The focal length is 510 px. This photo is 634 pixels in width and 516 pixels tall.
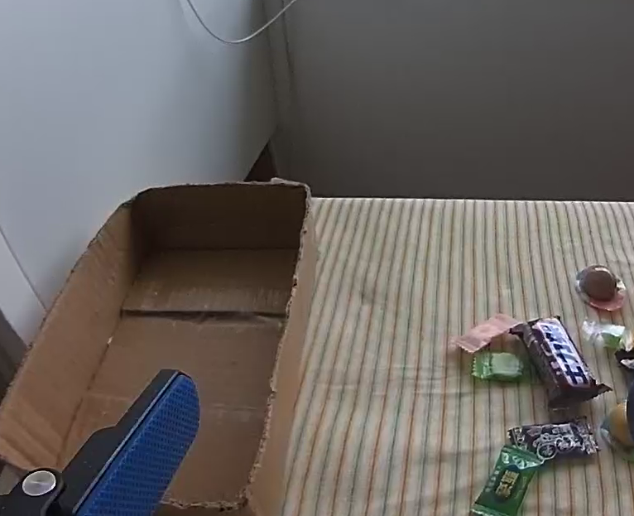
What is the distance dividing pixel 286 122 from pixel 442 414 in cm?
71.3

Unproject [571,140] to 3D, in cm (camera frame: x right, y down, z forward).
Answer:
(43.2, -20.1, 77.8)

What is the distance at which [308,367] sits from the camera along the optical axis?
0.34m

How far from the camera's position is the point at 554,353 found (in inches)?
11.37

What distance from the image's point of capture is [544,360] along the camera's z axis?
11.41 inches

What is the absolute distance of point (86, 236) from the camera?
426 millimetres

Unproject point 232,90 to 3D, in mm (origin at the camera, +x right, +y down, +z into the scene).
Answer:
(-128, -238, 706)

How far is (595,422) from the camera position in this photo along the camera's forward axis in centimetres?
26.6

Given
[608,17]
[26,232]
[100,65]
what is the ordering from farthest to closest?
[608,17]
[100,65]
[26,232]

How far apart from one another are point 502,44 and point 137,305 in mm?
650

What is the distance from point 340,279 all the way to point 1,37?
32.3 cm

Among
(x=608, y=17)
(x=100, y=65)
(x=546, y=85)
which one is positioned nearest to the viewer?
(x=100, y=65)

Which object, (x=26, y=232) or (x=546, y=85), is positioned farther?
(x=546, y=85)

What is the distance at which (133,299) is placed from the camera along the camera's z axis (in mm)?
399

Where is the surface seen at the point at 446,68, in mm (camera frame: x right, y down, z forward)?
(201, -305, 759)

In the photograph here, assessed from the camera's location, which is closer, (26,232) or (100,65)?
(26,232)

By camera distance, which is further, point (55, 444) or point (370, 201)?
point (370, 201)

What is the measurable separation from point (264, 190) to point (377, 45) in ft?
1.60

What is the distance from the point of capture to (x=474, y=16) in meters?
0.69

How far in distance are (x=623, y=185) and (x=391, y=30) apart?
0.51 meters

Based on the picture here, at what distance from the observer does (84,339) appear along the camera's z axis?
34.5cm

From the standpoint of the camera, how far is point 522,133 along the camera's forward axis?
31.31 inches

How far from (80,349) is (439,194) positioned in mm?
723
